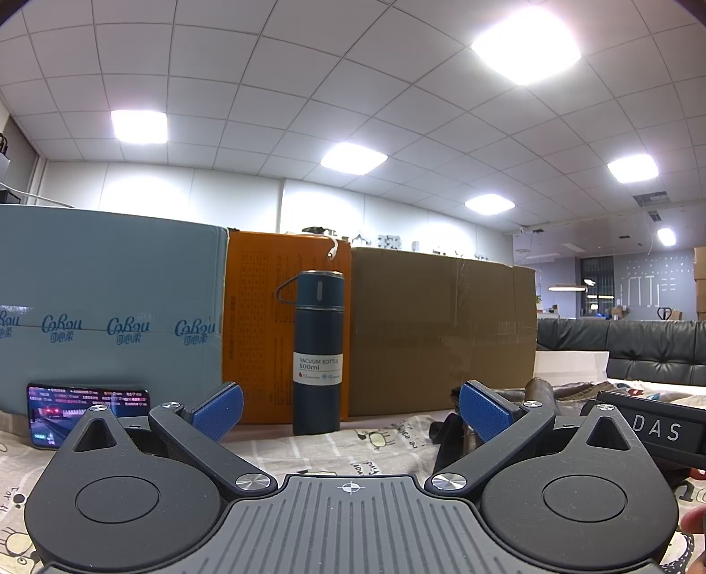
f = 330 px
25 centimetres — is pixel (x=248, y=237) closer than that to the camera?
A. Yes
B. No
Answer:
B
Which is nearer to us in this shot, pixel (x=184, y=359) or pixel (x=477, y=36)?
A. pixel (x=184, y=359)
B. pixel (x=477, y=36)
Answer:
A
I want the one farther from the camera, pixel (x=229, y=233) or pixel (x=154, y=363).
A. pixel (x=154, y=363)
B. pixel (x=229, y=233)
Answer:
B
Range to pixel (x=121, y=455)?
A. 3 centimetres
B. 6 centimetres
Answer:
B
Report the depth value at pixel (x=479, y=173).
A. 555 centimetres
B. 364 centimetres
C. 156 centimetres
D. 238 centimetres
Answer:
B
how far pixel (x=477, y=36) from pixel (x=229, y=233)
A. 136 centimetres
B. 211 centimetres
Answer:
B
